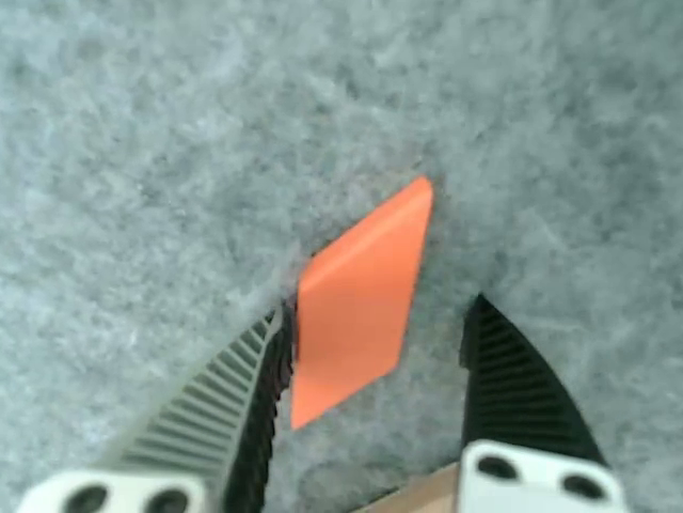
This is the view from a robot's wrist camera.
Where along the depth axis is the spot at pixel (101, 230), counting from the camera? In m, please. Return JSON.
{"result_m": 0.113}
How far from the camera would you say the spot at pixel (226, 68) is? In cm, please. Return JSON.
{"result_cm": 9.6}
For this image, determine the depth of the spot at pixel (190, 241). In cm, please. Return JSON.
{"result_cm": 11.3}
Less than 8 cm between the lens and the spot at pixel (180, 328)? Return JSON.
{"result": false}
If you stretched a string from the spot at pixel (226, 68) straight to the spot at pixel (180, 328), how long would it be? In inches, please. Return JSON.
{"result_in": 2.6}
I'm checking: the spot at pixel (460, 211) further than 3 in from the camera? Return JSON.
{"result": true}
